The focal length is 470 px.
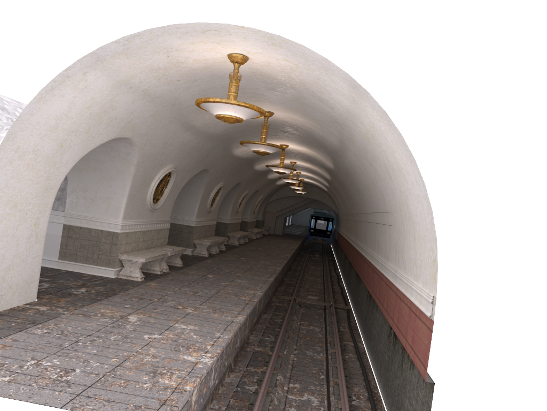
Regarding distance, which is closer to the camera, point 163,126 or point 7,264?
point 7,264

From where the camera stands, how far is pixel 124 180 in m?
10.0

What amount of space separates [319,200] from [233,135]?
2195 cm

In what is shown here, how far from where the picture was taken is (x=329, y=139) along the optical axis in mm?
10676

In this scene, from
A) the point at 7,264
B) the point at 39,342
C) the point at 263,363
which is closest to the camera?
the point at 39,342

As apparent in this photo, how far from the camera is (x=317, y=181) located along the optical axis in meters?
27.8

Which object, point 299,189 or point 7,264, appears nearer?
point 7,264

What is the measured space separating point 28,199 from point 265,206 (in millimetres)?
28016

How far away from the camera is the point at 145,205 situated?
11273 mm

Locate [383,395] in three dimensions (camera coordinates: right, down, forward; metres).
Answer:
(1.90, 3.28, 8.21)

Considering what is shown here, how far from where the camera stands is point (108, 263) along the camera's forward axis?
10145 mm

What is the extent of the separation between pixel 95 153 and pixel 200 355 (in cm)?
549

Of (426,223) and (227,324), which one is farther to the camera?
(227,324)

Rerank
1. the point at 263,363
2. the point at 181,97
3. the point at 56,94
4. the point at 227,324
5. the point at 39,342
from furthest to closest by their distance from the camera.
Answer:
the point at 263,363, the point at 181,97, the point at 227,324, the point at 56,94, the point at 39,342

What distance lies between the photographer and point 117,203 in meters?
10.2

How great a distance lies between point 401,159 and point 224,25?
8.88ft

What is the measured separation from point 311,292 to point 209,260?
12.9 feet

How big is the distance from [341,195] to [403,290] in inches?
578

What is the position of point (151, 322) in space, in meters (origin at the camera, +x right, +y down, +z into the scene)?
(-1.82, 1.75, 7.11)

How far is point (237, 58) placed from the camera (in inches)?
260

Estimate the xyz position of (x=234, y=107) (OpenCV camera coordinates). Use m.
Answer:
(-0.52, -1.31, 6.37)

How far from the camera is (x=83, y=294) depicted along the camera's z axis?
27.2 feet

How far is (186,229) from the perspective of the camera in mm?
16133
